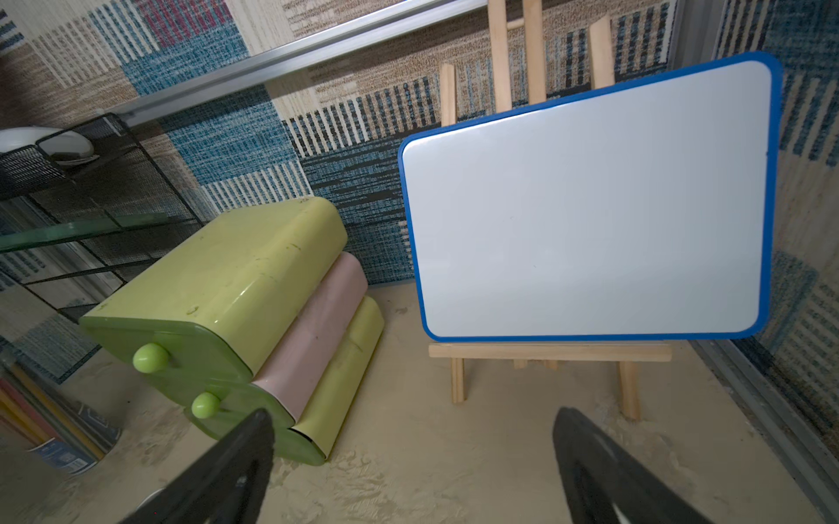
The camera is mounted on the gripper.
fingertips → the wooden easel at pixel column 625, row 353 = 264 mm
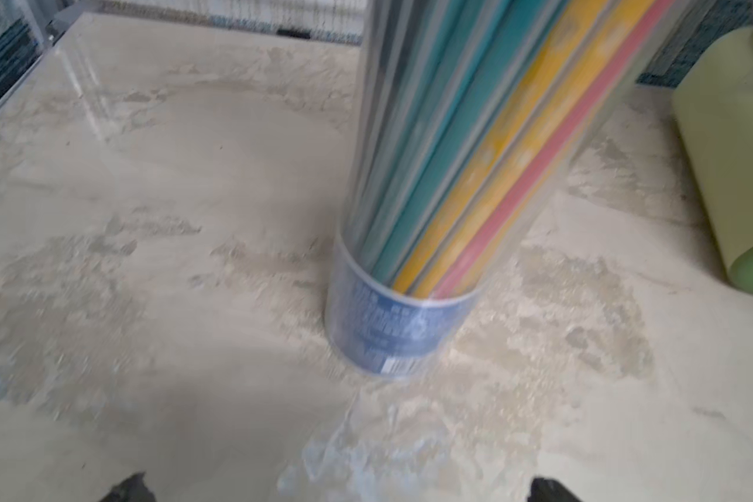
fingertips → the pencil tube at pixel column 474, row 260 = 73 mm
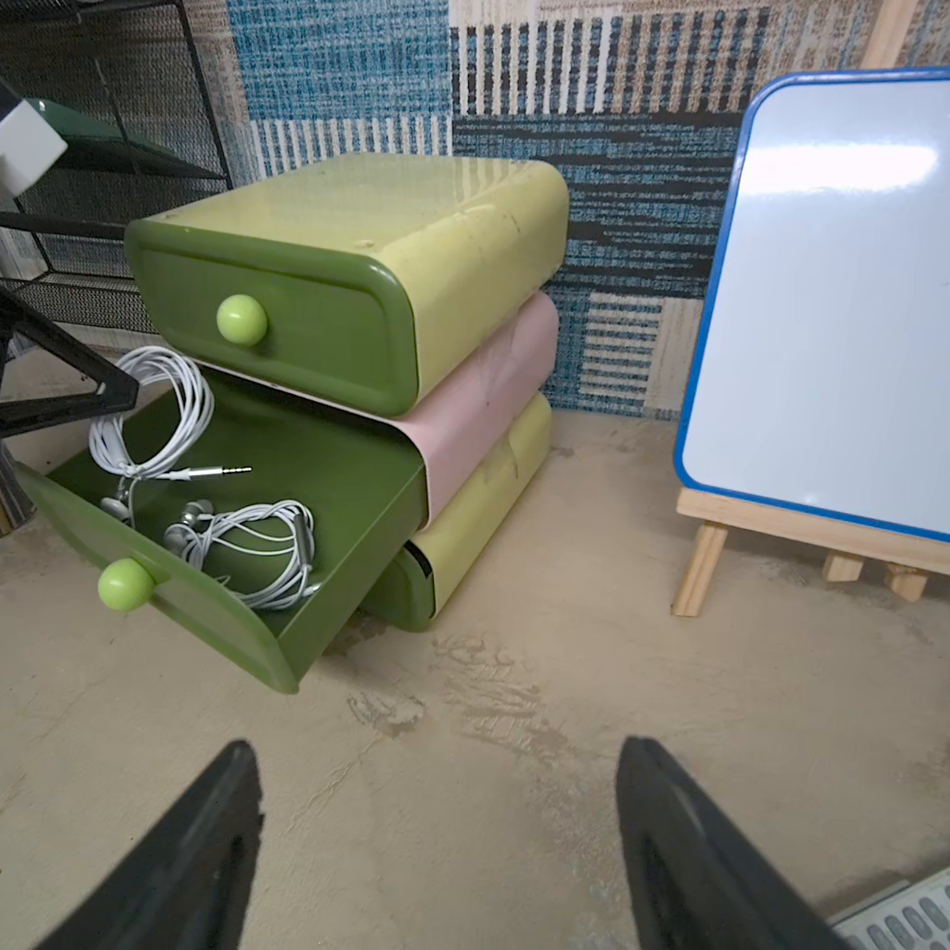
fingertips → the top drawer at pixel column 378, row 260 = 191 mm
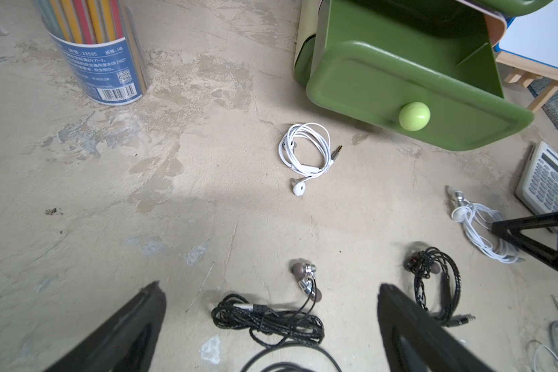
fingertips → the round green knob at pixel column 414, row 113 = 182 mm
